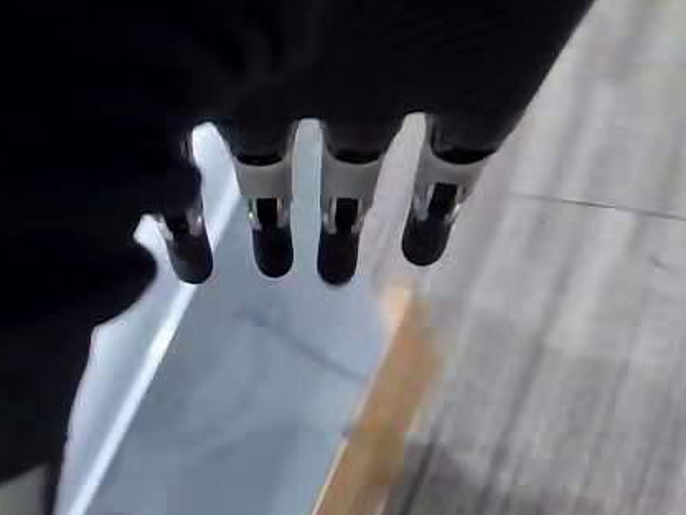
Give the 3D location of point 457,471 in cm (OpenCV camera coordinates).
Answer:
(13.1, 24.5, 59.1)

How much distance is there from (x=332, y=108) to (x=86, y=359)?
0.197 ft

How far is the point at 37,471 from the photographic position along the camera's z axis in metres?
0.089

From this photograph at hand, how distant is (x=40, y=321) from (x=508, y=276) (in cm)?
64.8

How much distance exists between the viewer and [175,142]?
67mm

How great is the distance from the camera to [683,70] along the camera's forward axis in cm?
71.2

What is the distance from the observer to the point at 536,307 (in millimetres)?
638

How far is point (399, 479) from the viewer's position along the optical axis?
1.993 ft

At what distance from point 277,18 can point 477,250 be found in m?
0.654

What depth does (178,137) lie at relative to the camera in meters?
0.068

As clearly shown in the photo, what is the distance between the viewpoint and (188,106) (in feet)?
0.214

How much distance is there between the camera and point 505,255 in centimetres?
67.9

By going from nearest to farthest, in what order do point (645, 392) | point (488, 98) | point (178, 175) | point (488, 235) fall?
point (178, 175) < point (488, 98) < point (645, 392) < point (488, 235)

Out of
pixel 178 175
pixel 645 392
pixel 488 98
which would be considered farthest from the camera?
pixel 645 392

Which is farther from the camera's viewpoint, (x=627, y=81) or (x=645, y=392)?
(x=627, y=81)

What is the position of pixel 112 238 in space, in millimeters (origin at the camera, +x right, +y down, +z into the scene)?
(-30, -3, 66)

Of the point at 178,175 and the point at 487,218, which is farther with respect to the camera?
the point at 487,218

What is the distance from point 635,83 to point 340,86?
754 mm

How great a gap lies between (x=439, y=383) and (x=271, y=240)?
51.8cm

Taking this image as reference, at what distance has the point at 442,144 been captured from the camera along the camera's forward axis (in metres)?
0.110

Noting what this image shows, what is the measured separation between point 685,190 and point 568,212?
0.115m

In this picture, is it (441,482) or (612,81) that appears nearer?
(441,482)

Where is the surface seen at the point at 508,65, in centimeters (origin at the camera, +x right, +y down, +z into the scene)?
(2.4, -2.8, 8.5)
